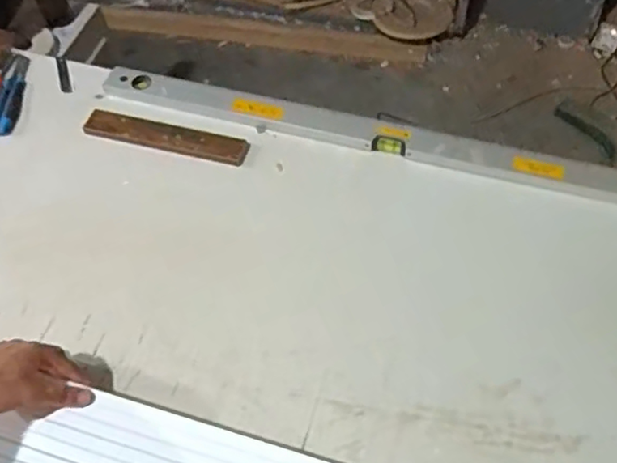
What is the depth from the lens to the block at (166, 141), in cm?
90.4
